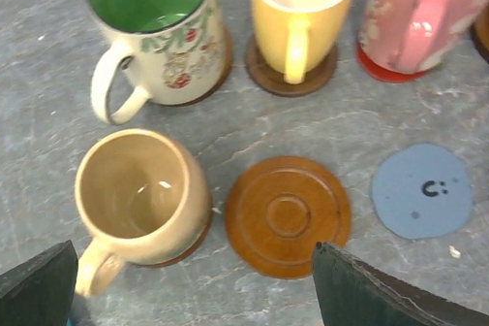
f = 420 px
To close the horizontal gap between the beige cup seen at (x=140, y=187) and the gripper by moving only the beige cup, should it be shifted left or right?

Right.

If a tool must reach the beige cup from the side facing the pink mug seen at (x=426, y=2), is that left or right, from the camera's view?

Right.

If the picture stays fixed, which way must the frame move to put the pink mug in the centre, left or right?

Right.

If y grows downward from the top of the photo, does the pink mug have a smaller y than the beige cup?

Yes.

